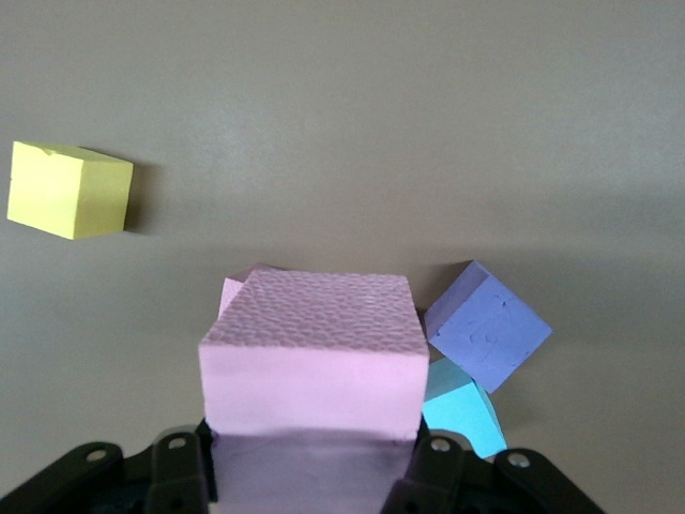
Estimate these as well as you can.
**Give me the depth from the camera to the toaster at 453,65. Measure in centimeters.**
Not visible.

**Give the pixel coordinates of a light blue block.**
462,419

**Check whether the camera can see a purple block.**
Yep.

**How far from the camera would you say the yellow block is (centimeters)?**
31.1

